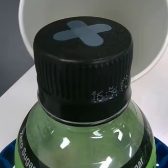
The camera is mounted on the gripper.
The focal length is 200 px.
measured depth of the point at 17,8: 128 cm
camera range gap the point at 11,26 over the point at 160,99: 77 cm
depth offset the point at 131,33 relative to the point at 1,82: -81 cm
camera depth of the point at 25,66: 124 cm
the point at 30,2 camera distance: 28 cm
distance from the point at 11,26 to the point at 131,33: 106 cm
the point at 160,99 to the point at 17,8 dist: 113 cm
